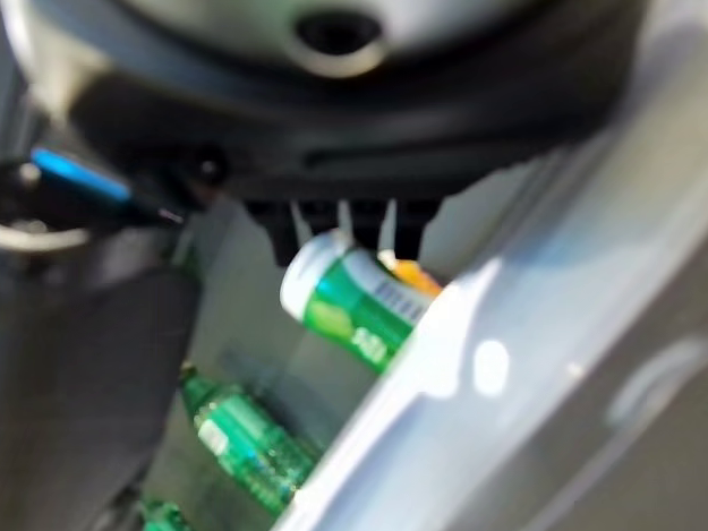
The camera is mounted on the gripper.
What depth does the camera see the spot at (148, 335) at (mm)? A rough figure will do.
about 63 mm

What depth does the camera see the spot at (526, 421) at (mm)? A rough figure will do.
about 64 mm

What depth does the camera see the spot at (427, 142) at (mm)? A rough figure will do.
about 52 mm

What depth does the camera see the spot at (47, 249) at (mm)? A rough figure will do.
about 47 mm

